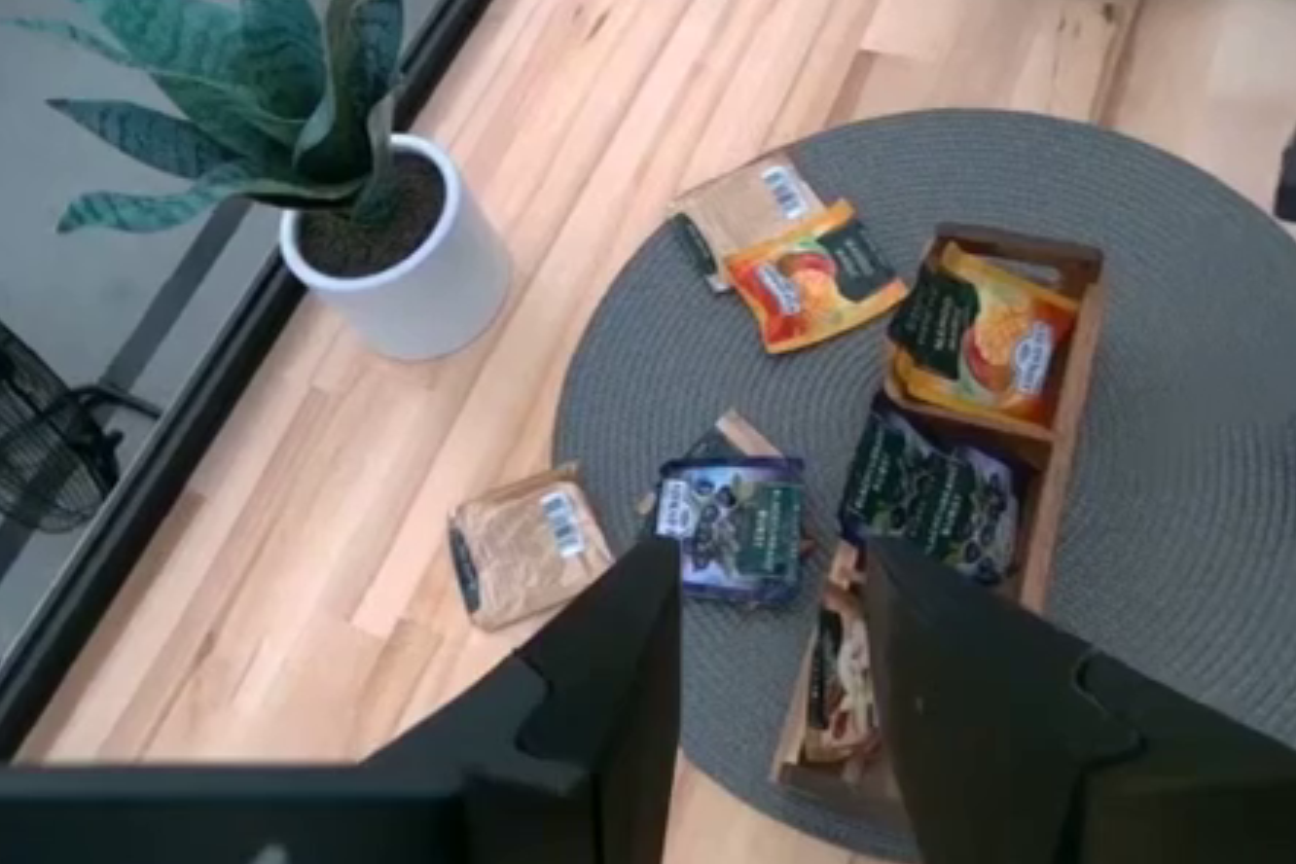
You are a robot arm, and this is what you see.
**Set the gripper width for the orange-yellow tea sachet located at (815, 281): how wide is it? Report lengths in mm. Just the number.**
69

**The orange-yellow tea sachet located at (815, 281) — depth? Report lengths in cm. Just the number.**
47.4

